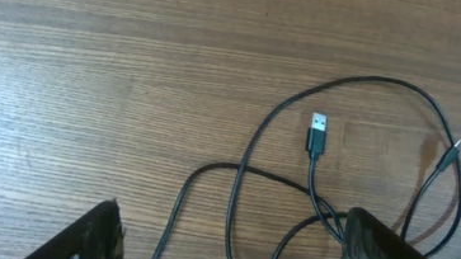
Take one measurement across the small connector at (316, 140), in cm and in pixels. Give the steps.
True size ≈ 3.4 cm
Edge pixels: (313, 157), (321, 114)
Apparent size = √((321 − 313)² + (157 − 114)²) = 44 px
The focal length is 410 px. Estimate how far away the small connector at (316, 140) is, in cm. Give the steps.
Depth = focal length × true size ÷ apparent size = 410 × 3.4 ÷ 44 = 31.7 cm
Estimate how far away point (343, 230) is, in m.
0.301
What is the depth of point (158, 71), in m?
0.308
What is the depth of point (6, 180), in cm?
27.3
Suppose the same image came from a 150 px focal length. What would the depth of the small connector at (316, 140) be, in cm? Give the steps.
Depth = focal length × true size ÷ apparent size = 150 × 3.4 ÷ 44 = 11.6 cm
